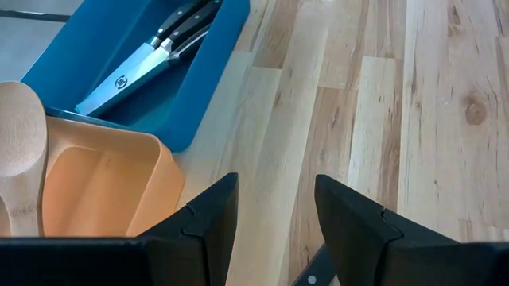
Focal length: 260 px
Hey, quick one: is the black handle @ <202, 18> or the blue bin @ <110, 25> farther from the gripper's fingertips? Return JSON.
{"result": "blue bin"}

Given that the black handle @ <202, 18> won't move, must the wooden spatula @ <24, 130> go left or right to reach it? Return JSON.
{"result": "right"}

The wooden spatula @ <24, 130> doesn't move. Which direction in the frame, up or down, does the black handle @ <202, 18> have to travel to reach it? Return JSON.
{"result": "down"}

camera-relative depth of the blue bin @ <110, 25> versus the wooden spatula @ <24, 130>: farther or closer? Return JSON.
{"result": "farther"}

